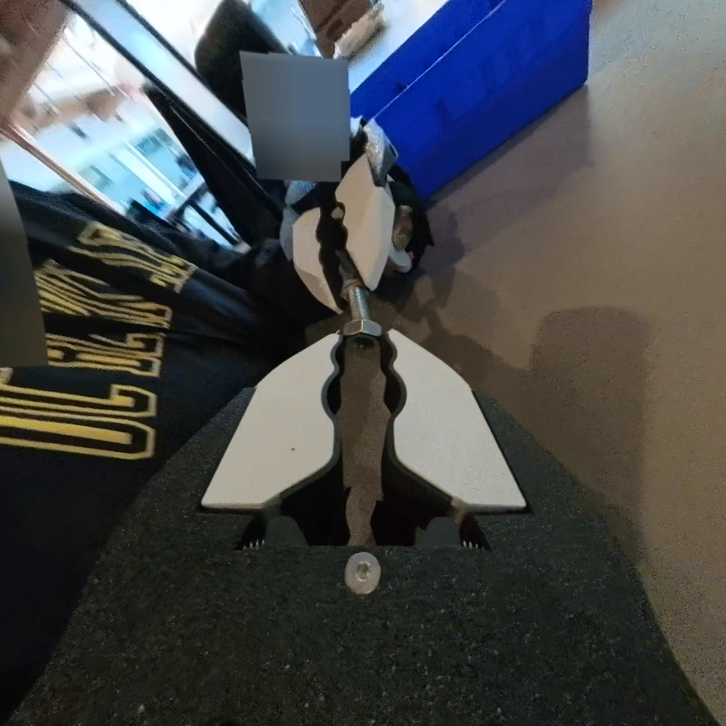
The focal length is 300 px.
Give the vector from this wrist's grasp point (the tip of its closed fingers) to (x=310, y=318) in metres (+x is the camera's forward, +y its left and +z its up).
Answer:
(0.203, 0.059, 0.040)

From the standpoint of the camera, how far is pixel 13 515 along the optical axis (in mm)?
136

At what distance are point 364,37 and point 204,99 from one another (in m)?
1.081

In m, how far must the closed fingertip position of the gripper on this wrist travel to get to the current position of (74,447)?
0.160

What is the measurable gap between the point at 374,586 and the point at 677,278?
0.706 feet

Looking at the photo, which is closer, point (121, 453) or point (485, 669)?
point (485, 669)

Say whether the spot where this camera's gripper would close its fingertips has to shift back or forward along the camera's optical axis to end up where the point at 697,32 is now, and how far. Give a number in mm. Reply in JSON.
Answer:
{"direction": "forward", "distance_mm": 106}

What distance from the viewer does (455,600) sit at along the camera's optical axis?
45mm

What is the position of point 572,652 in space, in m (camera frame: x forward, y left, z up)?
(0.041, -0.028, -0.038)

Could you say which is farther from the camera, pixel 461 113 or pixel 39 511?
pixel 461 113

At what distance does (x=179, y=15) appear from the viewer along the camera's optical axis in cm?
411.8

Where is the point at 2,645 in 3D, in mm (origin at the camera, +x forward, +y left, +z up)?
(124, 147, -115)

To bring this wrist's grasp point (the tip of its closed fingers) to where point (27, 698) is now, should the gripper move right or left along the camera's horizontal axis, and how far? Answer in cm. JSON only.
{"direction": "left", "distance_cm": 4.4}

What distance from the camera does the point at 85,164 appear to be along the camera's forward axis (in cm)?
416.2

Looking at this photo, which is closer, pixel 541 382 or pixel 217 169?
pixel 541 382

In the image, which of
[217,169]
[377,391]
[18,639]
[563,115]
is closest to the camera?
[18,639]

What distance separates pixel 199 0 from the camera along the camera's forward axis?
13.341 feet

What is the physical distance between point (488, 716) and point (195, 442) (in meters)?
0.072

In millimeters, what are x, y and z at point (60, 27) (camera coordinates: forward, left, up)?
(3413, 3387, 3760)

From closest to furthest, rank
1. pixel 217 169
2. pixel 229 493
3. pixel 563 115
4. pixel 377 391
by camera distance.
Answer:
pixel 229 493 → pixel 377 391 → pixel 563 115 → pixel 217 169

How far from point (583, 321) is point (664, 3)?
0.378m

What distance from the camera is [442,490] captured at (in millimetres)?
64

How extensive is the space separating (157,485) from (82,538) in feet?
0.439

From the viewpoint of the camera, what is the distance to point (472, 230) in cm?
28.0

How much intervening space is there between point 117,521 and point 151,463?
0.030 m

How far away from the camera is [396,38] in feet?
2.742

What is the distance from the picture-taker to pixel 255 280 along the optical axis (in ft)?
1.138
